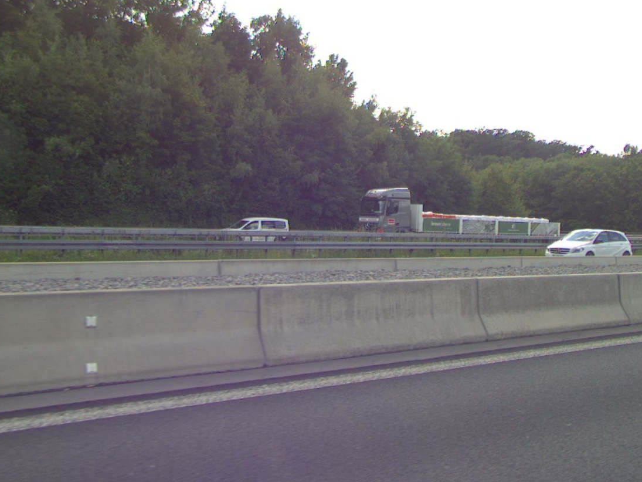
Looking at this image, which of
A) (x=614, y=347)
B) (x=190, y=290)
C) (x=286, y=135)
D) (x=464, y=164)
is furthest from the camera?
(x=464, y=164)

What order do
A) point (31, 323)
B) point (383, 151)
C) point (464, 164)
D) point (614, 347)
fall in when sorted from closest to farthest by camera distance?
point (31, 323)
point (614, 347)
point (383, 151)
point (464, 164)

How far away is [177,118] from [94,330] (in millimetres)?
36396

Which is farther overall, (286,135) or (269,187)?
(286,135)

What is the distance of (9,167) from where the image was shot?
3387cm

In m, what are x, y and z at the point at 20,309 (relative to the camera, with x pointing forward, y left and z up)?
(5.20, 2.75, -0.60)

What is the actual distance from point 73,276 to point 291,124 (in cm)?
4006

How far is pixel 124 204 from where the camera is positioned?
3822 centimetres

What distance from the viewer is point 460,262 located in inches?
463

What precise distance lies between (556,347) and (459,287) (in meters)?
1.45

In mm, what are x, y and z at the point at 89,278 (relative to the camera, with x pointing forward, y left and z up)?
(7631, 3103, -478)

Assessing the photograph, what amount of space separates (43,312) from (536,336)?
6.50 meters

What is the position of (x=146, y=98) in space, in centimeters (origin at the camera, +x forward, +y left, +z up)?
(3855, 1183, 925)

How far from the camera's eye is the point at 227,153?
4330 centimetres

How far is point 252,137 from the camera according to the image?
4331 centimetres

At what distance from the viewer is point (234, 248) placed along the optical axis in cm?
2325

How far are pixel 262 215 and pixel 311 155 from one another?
6021 mm

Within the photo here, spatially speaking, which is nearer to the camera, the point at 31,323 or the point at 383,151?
the point at 31,323

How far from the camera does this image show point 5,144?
3357cm

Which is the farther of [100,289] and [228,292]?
[100,289]

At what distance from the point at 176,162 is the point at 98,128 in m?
5.58

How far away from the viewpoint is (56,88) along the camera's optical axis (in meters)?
36.0

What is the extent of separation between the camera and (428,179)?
54126 mm
